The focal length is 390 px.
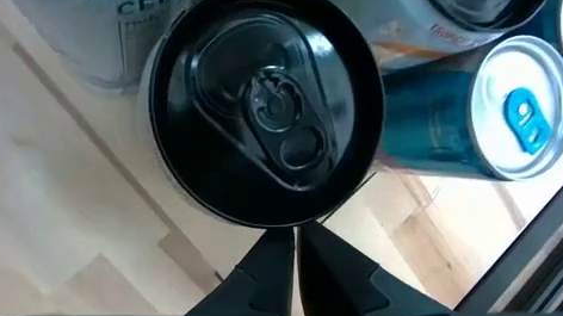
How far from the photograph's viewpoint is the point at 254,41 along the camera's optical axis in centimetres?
8.3

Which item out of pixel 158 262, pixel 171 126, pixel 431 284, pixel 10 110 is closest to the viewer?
pixel 171 126

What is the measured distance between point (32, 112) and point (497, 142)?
25.5 cm

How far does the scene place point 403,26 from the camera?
4.27 inches

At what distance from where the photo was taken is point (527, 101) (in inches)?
5.66

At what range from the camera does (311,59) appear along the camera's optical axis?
0.087m

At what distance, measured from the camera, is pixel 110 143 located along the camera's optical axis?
25.6 centimetres

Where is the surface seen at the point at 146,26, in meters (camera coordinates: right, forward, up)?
(-0.033, 0.094, 0.032)

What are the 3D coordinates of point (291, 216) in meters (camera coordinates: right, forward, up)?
(0.002, 0.087, -0.013)

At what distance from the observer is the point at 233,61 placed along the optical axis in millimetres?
82

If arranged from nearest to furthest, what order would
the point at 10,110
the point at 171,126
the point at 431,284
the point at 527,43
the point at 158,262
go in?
the point at 171,126 → the point at 527,43 → the point at 10,110 → the point at 158,262 → the point at 431,284

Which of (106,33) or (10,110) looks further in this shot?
(10,110)

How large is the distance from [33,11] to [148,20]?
2.7 cm

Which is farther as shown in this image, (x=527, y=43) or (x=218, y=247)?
(x=218, y=247)

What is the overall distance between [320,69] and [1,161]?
0.234 m

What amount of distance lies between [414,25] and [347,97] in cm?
3.0

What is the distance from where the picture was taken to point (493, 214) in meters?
0.382

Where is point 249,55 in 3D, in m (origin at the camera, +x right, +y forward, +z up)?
(-0.007, 0.083, 0.022)

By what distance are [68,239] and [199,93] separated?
217 mm

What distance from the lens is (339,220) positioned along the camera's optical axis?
320 millimetres

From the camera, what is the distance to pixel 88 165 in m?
0.251

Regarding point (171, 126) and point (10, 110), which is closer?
point (171, 126)

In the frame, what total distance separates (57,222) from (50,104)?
7.6 centimetres
